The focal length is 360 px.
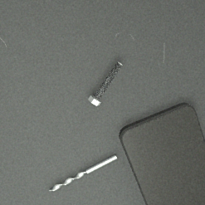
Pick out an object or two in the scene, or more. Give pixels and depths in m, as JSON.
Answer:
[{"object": "bolt", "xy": [104, 85], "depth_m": 0.291}, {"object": "phone", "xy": [176, 176], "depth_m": 0.328}]

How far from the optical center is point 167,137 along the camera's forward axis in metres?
0.314

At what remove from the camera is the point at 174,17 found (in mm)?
289

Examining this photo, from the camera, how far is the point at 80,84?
0.296 meters

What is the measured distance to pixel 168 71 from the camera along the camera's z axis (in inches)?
11.95

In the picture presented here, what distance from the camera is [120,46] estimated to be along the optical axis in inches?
11.43

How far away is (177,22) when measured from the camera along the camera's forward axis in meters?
0.291
